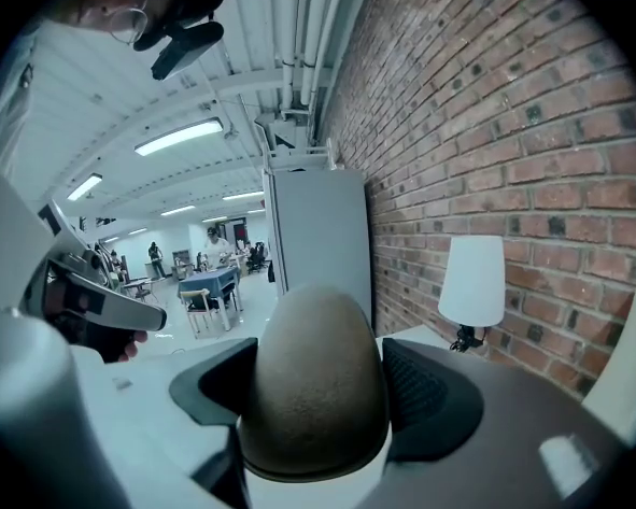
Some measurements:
The depth of pixel [428, 129] is 0.43 metres.
Relative to the camera, pixel [383, 310] sits at a depth of 0.96 metres.
The real-world distance between pixel [377, 201] and pixel [428, 129] is approximately 0.49 metres.
Pixel [327, 263] lies at a distance from pixel [239, 211] of about 3.61 metres.
Ranking pixel [239, 211] and pixel [377, 201] by depth, the farther comes out as pixel [239, 211].
Relative to the camera, pixel [182, 169] sits at a depth of 2.68 metres.
The segment joining pixel [383, 310] and pixel [326, 271] has a length of 0.46 metres.
The z-distance from the camera to pixel [327, 263] is 0.90 metres.
